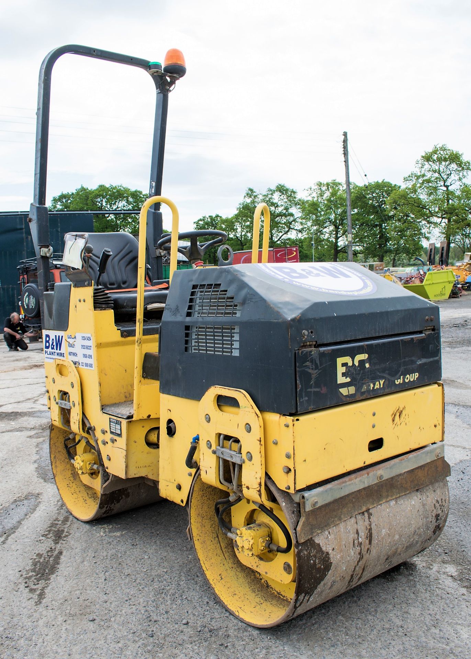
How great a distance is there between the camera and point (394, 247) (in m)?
48.2

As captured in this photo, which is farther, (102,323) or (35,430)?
(35,430)

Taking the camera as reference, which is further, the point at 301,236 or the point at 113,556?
the point at 301,236

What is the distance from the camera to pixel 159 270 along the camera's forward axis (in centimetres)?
414

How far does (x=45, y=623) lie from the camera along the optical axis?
7.89 ft

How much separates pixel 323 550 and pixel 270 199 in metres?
51.6

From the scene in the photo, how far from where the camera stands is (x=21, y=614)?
249cm

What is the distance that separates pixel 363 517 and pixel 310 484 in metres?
0.36

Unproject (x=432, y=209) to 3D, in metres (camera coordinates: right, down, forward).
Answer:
(13.81, -8.38, 37.91)

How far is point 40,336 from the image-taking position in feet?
48.0

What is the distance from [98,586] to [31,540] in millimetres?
776

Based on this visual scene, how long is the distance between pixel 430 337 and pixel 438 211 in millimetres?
38264

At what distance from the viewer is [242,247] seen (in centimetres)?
4503

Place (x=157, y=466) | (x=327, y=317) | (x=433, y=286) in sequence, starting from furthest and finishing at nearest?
(x=433, y=286)
(x=157, y=466)
(x=327, y=317)

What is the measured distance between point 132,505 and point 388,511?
5.93ft

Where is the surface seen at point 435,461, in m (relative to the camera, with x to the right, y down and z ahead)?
(0.92, 0.61, 2.49)

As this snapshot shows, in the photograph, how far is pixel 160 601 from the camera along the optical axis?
2.52 m

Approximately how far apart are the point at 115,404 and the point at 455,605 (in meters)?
1.96

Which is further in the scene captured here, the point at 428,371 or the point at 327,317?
the point at 428,371

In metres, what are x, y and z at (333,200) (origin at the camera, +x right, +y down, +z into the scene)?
(9.37, -12.34, 51.62)

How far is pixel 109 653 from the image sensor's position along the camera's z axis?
7.14 feet

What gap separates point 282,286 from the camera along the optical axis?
2.12 meters

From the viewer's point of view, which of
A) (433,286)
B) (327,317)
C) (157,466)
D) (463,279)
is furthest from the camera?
(463,279)
